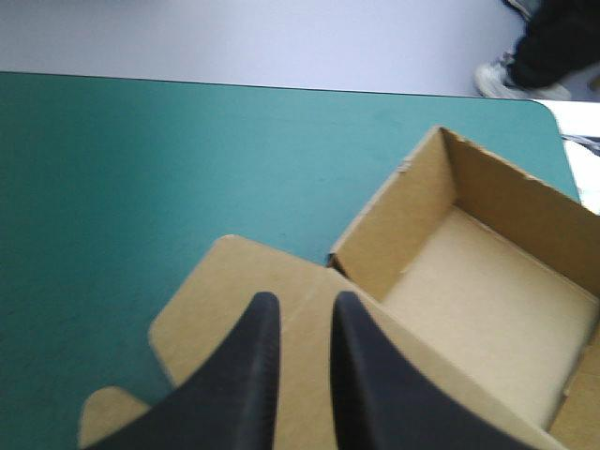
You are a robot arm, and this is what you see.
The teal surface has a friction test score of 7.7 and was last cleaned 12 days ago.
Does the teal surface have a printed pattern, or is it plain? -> Plain, with no printed pattern
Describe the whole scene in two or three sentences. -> An open brown box, which looks like cardboard, sits on a teal surface, with a flat brown panel beside it. Two dark gripper fingers reach in from the bottom edge. Part of a shoe and some dark clothing can be seen in the background at the top right.
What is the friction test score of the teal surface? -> The teal surface has a friction test score of 7.7.
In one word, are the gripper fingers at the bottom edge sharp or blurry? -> Blurry
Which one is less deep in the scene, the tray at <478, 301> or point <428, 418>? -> point <428, 418>
